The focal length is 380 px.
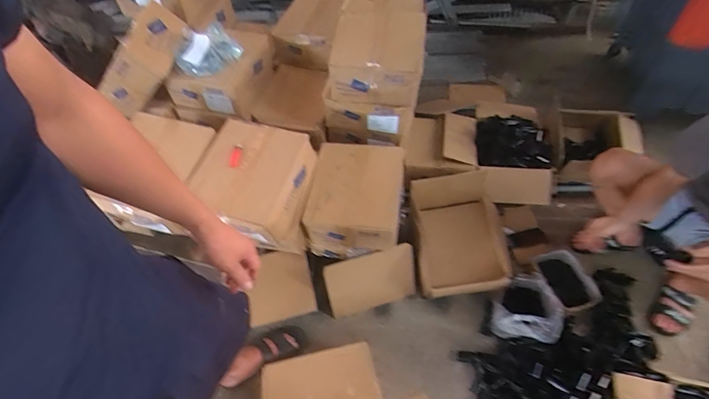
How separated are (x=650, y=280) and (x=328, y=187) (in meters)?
1.31

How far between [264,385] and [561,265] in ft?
3.72

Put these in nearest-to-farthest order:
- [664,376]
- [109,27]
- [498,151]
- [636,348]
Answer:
[664,376]
[636,348]
[498,151]
[109,27]

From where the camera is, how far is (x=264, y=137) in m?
1.14

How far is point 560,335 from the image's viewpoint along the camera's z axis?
1.25m

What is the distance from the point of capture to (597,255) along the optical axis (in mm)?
1553

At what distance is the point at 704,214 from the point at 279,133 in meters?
1.49

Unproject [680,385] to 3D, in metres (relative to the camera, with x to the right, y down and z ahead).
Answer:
(0.978, 0.559, 1.136)

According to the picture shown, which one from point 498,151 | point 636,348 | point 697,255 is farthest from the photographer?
point 498,151

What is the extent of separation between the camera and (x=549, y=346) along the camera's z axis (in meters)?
1.21

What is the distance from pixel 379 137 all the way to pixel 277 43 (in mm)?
693

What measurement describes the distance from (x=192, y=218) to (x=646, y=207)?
1471mm

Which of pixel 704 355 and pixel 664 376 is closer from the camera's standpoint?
pixel 664 376

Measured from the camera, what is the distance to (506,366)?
1.22 meters

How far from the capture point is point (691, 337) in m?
1.42

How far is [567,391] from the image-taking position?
1090 millimetres

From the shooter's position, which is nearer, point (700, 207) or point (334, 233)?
point (334, 233)

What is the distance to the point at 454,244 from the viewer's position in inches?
55.84

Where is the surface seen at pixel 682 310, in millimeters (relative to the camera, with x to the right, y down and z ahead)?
(1211, 412, 1399)

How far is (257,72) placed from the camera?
4.973ft

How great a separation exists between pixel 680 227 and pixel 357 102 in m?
1.28

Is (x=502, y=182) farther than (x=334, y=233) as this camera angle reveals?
Yes

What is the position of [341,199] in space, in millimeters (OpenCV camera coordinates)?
(-41, -1, 1164)
